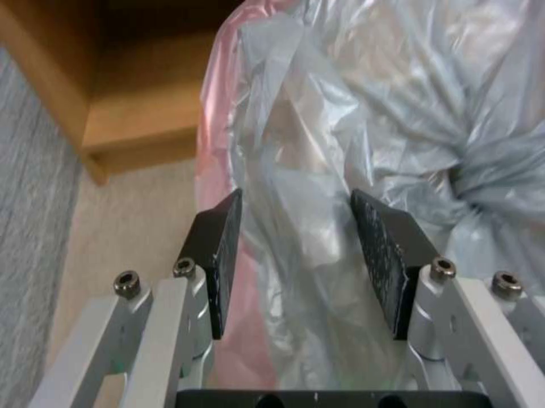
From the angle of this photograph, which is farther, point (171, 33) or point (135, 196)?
point (171, 33)

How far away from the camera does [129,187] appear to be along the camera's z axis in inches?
18.22

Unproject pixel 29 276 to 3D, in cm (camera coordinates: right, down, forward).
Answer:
(-35.6, 7.7, 40.2)

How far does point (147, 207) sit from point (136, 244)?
0.166 ft

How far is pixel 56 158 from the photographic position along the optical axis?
0.492 metres

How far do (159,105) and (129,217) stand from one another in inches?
5.64

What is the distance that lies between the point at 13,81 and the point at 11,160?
17.9cm

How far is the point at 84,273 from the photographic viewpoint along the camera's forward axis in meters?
0.404

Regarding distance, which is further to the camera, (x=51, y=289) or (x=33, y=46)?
(x=51, y=289)

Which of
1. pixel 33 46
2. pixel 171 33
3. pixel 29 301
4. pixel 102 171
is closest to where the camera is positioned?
pixel 33 46

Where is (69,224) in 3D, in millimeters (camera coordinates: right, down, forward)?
(-324, 22, 437)

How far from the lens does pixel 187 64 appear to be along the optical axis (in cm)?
48.5

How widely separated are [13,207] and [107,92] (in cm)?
20.7

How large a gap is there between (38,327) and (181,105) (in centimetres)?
30.8

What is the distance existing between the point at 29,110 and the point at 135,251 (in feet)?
1.177

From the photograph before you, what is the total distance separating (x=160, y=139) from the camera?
0.429 metres

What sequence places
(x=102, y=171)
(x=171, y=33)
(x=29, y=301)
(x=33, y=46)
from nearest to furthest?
(x=33, y=46) < (x=29, y=301) < (x=102, y=171) < (x=171, y=33)

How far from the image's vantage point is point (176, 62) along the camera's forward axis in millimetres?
488

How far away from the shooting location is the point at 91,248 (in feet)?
1.378

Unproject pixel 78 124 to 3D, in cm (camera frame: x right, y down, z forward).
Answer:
(-28.9, -9.2, 40.7)

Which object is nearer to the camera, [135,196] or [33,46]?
[33,46]

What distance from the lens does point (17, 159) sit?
491 millimetres

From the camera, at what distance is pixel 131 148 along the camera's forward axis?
0.442 meters
